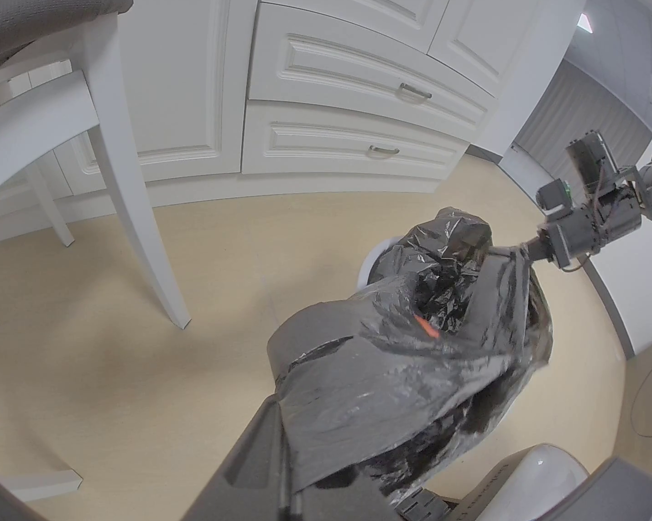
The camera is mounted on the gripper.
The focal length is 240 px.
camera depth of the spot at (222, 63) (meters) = 0.322
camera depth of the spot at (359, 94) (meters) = 0.474
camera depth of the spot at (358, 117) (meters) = 0.534
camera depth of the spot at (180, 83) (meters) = 0.313
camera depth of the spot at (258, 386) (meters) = 0.342
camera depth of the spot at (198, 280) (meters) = 0.422
